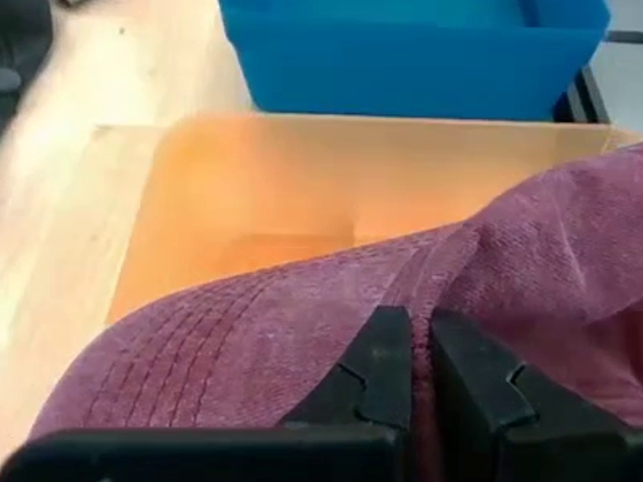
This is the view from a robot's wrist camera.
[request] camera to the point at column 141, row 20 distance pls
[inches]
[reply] 14 inches
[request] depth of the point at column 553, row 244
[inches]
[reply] 5 inches
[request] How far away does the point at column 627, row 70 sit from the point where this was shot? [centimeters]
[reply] 162 centimeters
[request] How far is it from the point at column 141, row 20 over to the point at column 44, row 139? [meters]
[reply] 0.11 meters
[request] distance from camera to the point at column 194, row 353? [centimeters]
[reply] 11 centimeters
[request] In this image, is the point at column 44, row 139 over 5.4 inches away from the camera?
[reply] Yes
